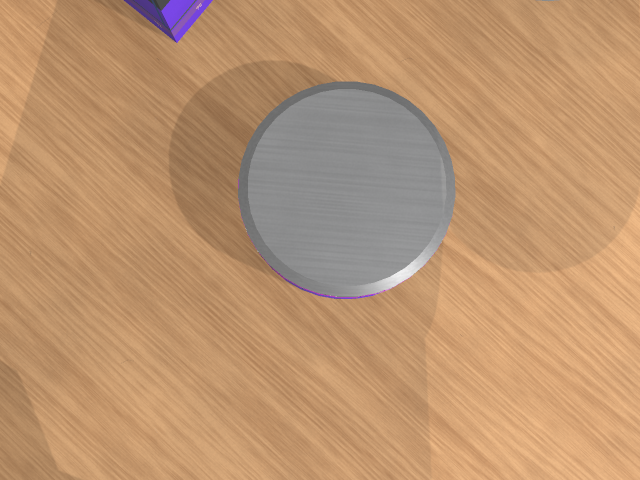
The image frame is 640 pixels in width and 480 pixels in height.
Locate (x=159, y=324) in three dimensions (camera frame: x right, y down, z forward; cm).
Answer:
(-6.7, 3.5, 44.8)

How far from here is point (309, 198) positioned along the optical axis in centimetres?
41.7

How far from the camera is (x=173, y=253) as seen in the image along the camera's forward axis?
0.450m

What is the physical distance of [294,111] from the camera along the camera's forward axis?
420 mm

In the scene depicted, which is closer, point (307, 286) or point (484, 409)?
point (307, 286)

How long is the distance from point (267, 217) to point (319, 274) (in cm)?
3.0

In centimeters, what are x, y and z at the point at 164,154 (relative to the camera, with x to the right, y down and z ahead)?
(-6.5, -3.6, 45.4)

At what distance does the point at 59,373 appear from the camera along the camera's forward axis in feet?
1.463

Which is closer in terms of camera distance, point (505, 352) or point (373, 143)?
point (373, 143)

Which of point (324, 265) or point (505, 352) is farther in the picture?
point (505, 352)

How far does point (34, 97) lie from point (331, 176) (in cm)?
13.5

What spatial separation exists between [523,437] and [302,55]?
0.604 ft

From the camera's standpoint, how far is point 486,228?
0.452 m

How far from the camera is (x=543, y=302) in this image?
1.473 feet

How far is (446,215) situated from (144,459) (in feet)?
0.520

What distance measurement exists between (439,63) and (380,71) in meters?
0.025

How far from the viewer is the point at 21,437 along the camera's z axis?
1.456ft

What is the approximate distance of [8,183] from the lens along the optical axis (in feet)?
1.486

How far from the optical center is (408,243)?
0.416m

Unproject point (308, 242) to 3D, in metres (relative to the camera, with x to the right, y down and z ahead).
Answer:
(-0.004, 0.001, 0.416)

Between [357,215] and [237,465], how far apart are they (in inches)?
4.56
